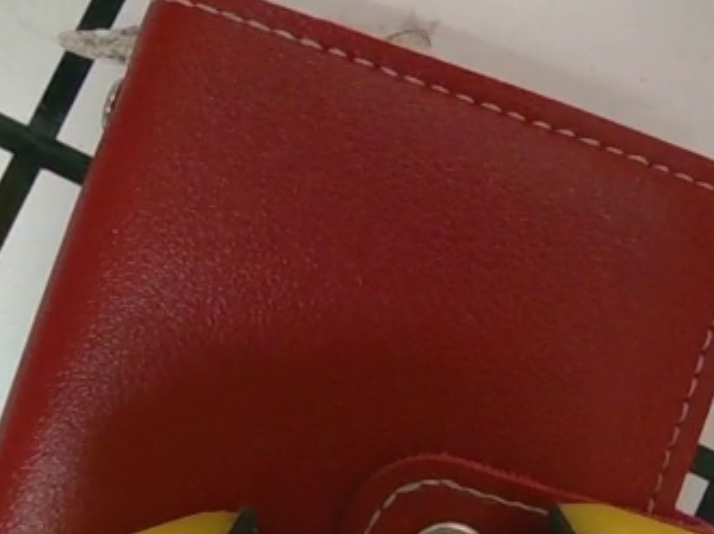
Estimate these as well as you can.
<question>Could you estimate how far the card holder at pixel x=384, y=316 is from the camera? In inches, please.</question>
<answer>3.8</answer>
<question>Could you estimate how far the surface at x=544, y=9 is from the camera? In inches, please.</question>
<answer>4.4</answer>
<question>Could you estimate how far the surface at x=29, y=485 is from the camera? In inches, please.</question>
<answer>3.7</answer>
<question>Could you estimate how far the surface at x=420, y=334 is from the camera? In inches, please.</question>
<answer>3.8</answer>
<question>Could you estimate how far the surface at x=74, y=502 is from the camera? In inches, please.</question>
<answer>3.7</answer>
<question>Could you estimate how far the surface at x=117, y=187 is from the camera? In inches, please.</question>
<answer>3.8</answer>
